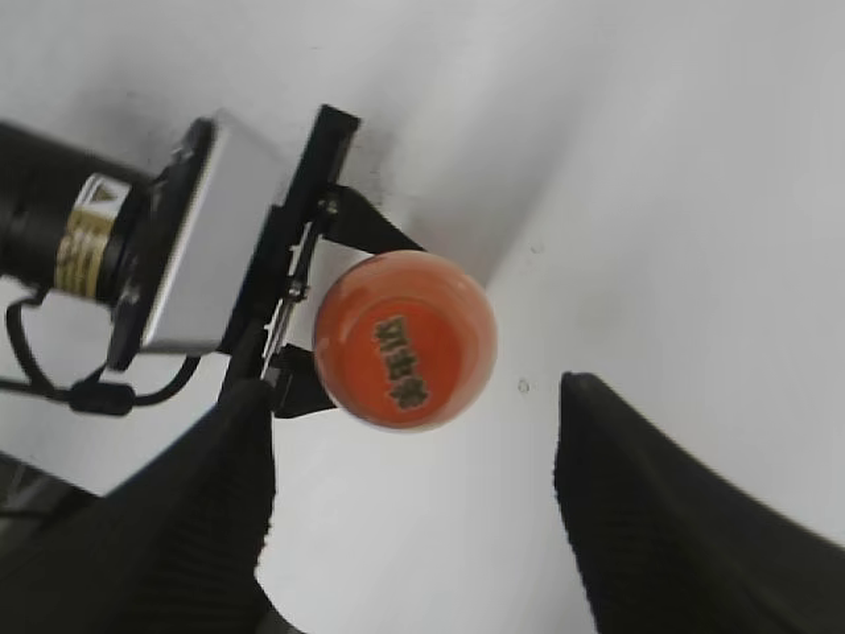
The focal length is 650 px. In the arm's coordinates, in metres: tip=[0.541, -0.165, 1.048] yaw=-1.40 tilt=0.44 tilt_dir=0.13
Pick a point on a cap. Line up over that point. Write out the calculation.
Cap: pixel (403, 341)
Spot straight below the gripper: (415, 409)
Offset right in the image ≈ -0.003 m
Offset up in the image ≈ 0.015 m
Image right, in the arm's axes = (cos(yaw), sin(yaw)) = (cos(-1.40), sin(-1.40)) = (0.170, -0.985)
Image up, in the arm's axes = (-sin(yaw), cos(yaw)) = (0.985, 0.170)
Move = offset right × image right + offset up × image up = -0.003 × (0.170, -0.985) + 0.015 × (0.985, 0.170) = (0.014, 0.006) m
New position = tip + move = (0.541, -0.165) + (0.014, 0.006) = (0.555, -0.159) m
Distance to move = √(0.014² + 0.006²) = 0.015 m
Lined up already (within 0.02 m)? 0.015 < 0.02, so yes
